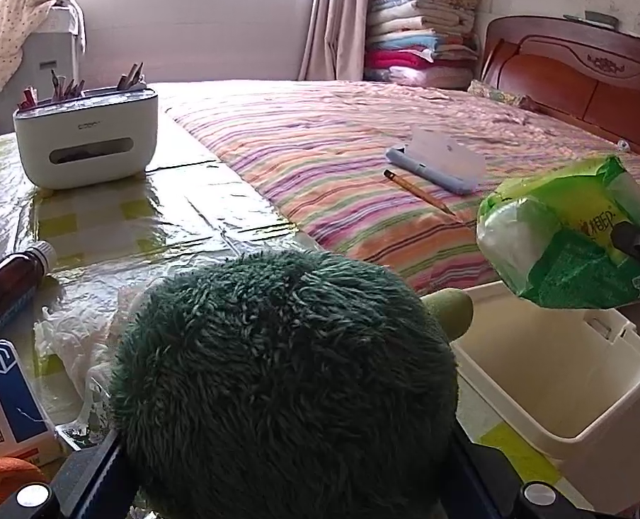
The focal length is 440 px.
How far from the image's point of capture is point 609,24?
173.8cm

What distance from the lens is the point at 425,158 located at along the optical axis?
683mm

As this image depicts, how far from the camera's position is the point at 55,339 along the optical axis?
23.5cm

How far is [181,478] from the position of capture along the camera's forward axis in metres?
0.076

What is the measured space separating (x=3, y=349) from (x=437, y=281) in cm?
45.5

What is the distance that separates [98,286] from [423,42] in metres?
2.706

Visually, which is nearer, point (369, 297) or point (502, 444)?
point (369, 297)

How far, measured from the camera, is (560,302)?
0.260 m

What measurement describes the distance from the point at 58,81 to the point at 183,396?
643 mm

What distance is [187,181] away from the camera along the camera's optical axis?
1.896ft

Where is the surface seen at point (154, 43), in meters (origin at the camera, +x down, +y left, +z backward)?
(-1.415, 1.020, -2.415)

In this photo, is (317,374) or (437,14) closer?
(317,374)

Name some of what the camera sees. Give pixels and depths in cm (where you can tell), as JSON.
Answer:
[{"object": "bin", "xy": [566, 380], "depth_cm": 41.6}, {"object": "dark green plush toy", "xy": [282, 423], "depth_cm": 7.5}, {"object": "white desk organiser", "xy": [88, 140], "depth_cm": 48.9}, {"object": "crumpled clear wrapper", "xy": [77, 338]}]

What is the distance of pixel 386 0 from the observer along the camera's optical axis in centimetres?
265.4

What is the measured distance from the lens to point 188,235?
43.5 centimetres

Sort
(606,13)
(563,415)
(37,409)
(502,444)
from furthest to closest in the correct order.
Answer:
(606,13)
(563,415)
(502,444)
(37,409)

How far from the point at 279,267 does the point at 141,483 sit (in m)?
0.058

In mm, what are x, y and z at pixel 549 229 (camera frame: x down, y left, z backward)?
(-22, -151, -259)
